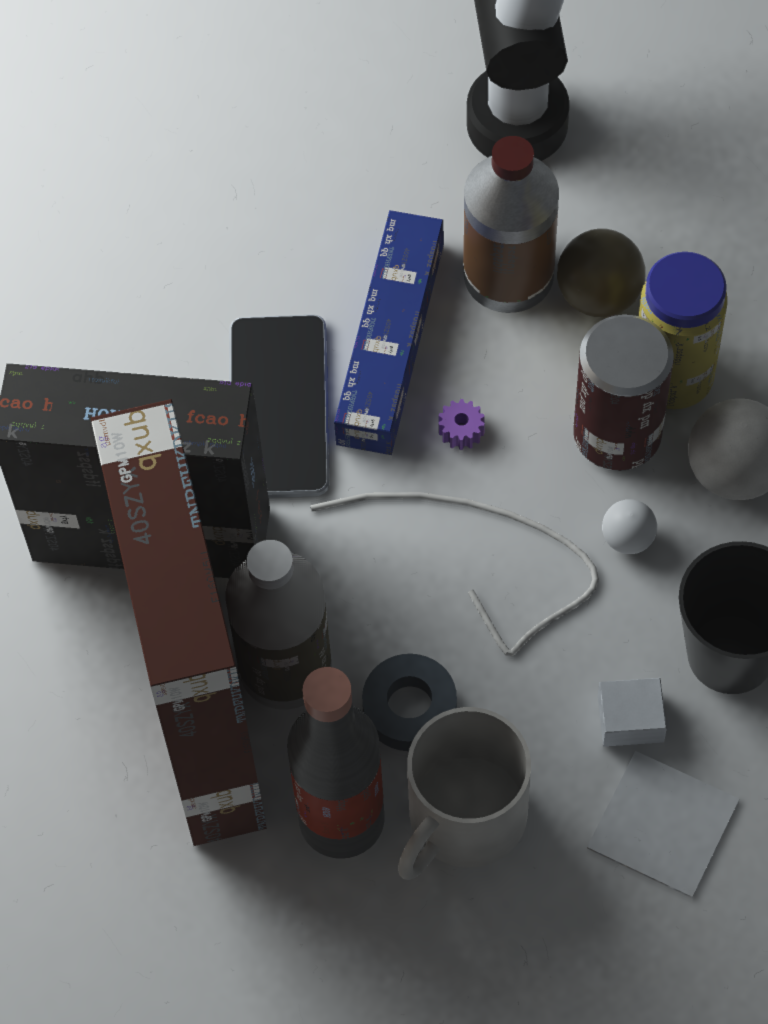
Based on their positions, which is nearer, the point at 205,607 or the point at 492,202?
the point at 205,607

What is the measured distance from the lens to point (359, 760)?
1.680 metres

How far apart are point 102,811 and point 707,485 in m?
0.492

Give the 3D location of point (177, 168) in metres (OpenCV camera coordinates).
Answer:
(-0.163, -0.271, 2.070)

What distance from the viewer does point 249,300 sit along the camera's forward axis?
2.014 metres

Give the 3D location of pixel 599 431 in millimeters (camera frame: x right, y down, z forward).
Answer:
(155, -58, 1891)

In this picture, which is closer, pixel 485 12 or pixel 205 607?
pixel 205 607

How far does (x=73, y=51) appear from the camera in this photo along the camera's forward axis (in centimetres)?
212.3

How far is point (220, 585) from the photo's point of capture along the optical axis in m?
1.907

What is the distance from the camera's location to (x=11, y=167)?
2.074 meters

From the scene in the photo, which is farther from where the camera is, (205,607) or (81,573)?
(81,573)

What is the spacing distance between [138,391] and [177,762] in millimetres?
258

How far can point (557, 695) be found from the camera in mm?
1861

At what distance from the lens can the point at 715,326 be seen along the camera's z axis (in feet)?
6.115

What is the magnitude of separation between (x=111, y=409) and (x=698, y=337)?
0.424m

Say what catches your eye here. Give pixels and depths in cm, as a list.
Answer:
- bottle (277,624): 174.5 cm
- jar (687,320): 184.5 cm

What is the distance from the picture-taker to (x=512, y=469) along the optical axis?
1943mm

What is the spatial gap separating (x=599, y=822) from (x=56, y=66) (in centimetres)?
77.0
